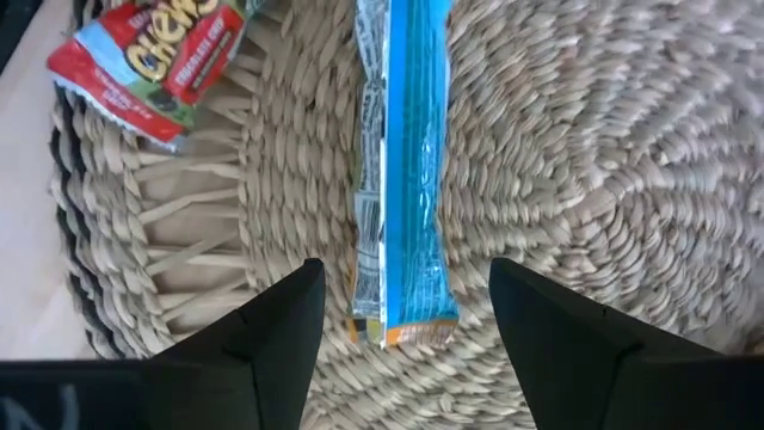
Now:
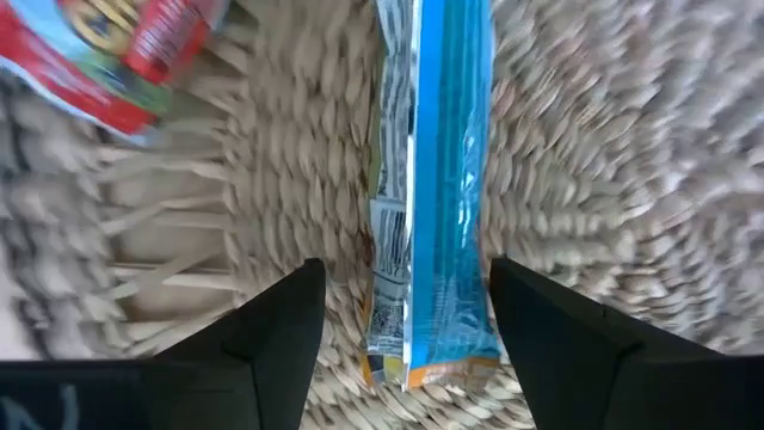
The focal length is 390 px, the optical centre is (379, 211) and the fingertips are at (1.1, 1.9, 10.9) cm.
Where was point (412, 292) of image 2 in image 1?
[386, 265]
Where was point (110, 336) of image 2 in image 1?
[146, 305]
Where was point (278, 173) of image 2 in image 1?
[282, 173]
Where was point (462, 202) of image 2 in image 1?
[422, 192]
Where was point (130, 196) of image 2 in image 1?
[162, 191]
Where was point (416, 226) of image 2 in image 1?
[387, 212]
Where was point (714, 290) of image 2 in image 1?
[636, 267]
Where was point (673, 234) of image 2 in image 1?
[600, 221]
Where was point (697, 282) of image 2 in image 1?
[621, 260]
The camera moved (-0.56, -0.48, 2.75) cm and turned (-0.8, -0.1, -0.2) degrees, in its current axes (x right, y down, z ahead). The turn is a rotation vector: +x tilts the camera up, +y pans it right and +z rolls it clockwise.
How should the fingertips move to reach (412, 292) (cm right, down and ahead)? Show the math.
Match in image 1: (386, 265)
Lens distortion: small
With the camera's turn undone = (386, 265) rotated by (0.8, 0.1, 0.2) degrees = (386, 259)
Disparity in y = 259 − 292 = -33 px
Pixels from centre = 259 − 211 = 48 px
Depth = (focal length × move down − pixels from centre × move ahead) ÷ disparity = (390 × (-0.48) − 48 × 2.75) ÷ (-33) = (-187.2 − 132) ÷ (-33) = -319.2 ÷ (-33) = 9.7 cm
Right of the camera = (x − centre x) × depth ÷ focal length = (412 − 379) × 9.7 ÷ 390 = 0.8 cm
Down from the camera = (y − centre y) × depth ÷ focal length = (292 − 211) × 9.7 ÷ 390 = 2.0 cm
Offset = (right, down, depth) − fingertips = (0.8, 2.0, 9.7) − (1.1, 1.9, 10.9) = (-0.3, 0.1, -1.2) cm
Between the fingers? yes
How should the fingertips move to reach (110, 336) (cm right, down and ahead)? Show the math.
Match in image 1: (146, 305)
Lens distortion: small
With the camera's turn undone = (146, 305) rotated by (0.8, 0.1, 0.2) degrees = (147, 298)
Disparity in y = 298 − 336 = -38 px
Pixels from centre = 298 − 211 = 87 px
Depth = (focal length × move down − pixels from centre × move ahead) ÷ disparity = (390 × (-0.48) − 87 × 2.75) ÷ (-38) = (-187.2 − 239.25) ÷ (-38) = -426.45 ÷ (-38) = 11.2 cm
Right of the camera = (x − centre x) × depth ÷ focal length = (110 − 379) × 11.2 ÷ 390 = -7.7 cm
Down from the camera = (y − centre y) × depth ÷ focal length = (336 − 211) × 11.2 ÷ 390 = 3.6 cm
Offset = (right, down, depth) − fingertips = (-7.7, 3.6, 11.2) − (1.1, 1.9, 10.9) = (-8.8, 1.7, 0.3) cm
Between the fingers? no
